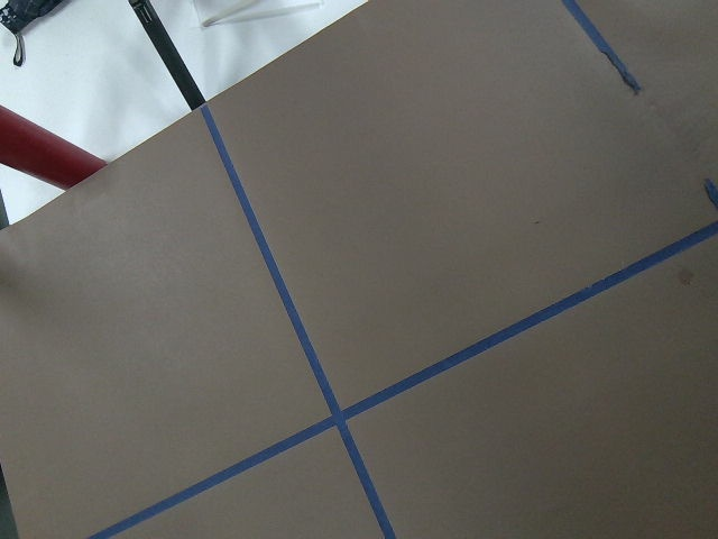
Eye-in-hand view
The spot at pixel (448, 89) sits 21.7 inches from the camera.
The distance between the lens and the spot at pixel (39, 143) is 25.8 inches.
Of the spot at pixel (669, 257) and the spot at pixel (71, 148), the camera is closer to the spot at pixel (669, 257).
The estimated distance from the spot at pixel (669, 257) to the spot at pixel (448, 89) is 10.7 inches.
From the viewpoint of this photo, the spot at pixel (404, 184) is 21.5 inches away.
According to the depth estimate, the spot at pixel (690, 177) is 18.7 inches from the camera.
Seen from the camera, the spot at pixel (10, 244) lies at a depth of 26.4 inches.
